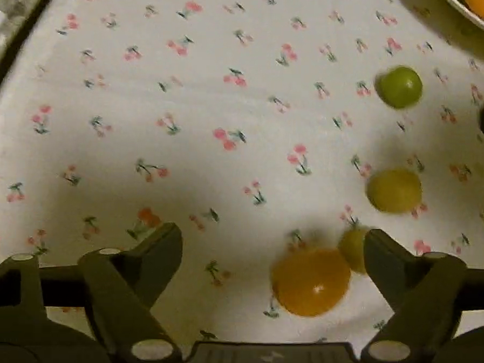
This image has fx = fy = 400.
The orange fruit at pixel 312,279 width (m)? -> 0.037 meters
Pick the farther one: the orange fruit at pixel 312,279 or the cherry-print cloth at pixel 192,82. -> My answer is the cherry-print cloth.
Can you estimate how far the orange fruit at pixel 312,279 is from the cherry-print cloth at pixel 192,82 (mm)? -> Approximately 135 millimeters.
